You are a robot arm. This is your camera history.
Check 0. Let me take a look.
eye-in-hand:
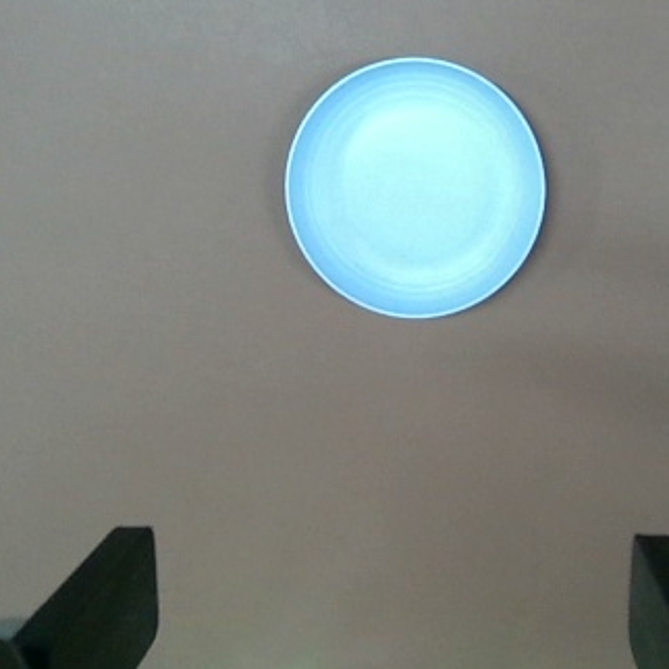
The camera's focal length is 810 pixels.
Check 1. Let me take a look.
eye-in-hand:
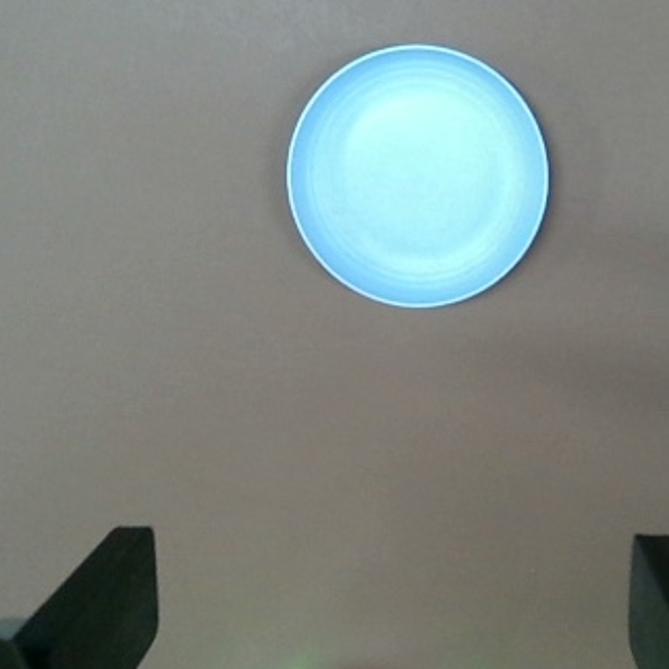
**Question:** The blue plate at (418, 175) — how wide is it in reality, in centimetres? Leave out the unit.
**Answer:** 20.3

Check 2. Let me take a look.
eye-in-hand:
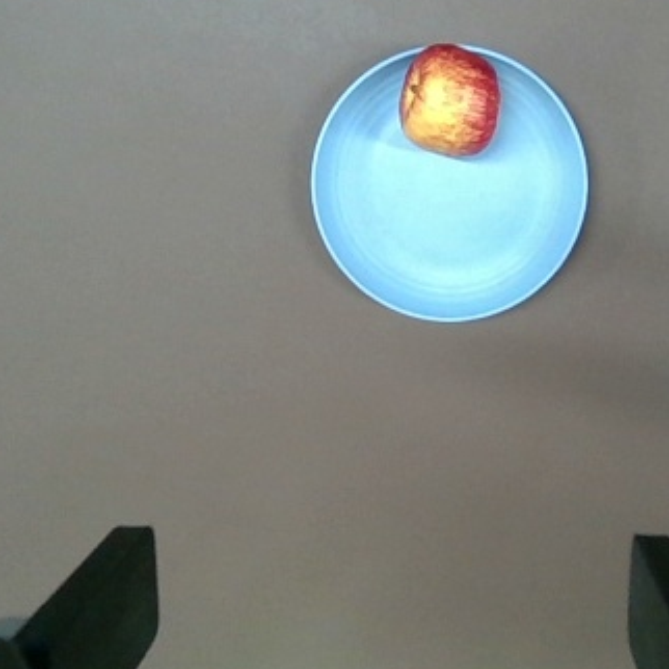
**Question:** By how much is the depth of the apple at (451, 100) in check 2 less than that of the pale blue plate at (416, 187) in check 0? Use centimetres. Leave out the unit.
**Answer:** 10.5

